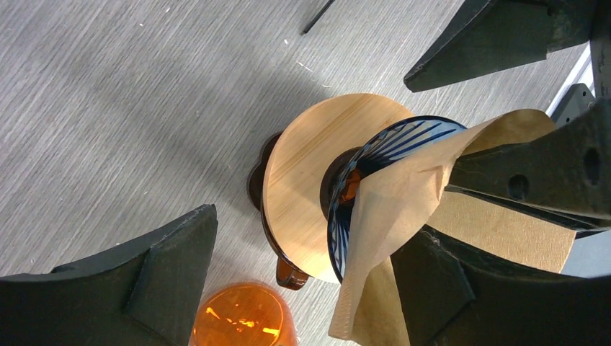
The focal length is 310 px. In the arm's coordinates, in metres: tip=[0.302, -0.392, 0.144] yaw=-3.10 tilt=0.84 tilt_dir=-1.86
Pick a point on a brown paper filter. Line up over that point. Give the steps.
Brown paper filter: pixel (403, 201)
Spot straight below the gripper: (283, 201)
Gap right in the picture ≈ 0.019 m
Gap up in the picture ≈ 0.012 m
Picture right, in the arm's axes = (cos(yaw), sin(yaw)) = (cos(-3.10), sin(-3.10)) = (-0.999, -0.042)
Picture up, in the arm's axes = (-sin(yaw), cos(yaw)) = (0.042, -0.999)
Move = gap right × picture right + gap up × picture up = 0.019 × (-0.999, -0.042) + 0.012 × (0.042, -0.999) = (-0.018, -0.013) m
Goal = tip + move = (0.302, -0.392) + (-0.018, -0.013) = (0.284, -0.405) m
Distance to move = √((-0.018)² + (-0.013)²) = 0.022 m
Lined up to begin with (within 0.02 m)? 0.022 ≥ 0.02, so no
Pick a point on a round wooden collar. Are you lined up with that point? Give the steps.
Round wooden collar: pixel (340, 122)
Spot straight below the gripper: (283, 201)
Gap right in the picture ≈ 0.035 m
Gap up in the picture ≈ 0.045 m
Picture right, in the arm's axes = (cos(yaw), sin(yaw)) = (cos(-3.10), sin(-3.10)) = (-0.999, -0.042)
Picture up, in the arm's axes = (-sin(yaw), cos(yaw)) = (0.042, -0.999)
Move = gap right × picture right + gap up × picture up = 0.035 × (-0.999, -0.042) + 0.045 × (0.042, -0.999) = (-0.033, -0.046) m
Goal = tip + move = (0.302, -0.392) + (-0.033, -0.046) = (0.269, -0.438) m
Distance to move = √((-0.033)² + (-0.046)²) = 0.057 m
Lined up (within 0.02 m)? 0.057 ≥ 0.02, so no
